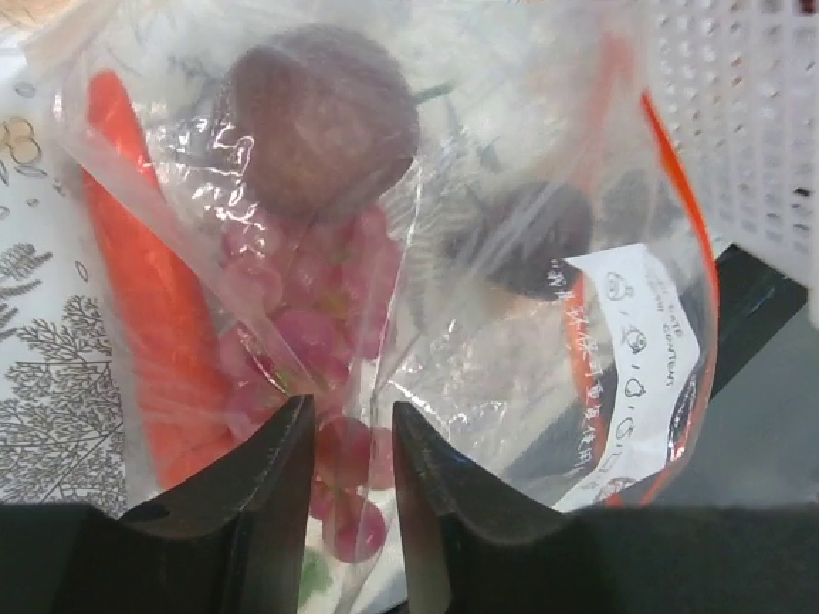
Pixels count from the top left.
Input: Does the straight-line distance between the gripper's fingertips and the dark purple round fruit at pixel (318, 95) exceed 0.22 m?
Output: no
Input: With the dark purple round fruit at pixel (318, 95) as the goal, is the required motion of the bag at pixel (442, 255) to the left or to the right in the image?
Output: left
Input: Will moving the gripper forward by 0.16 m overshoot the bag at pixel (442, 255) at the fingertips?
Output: yes
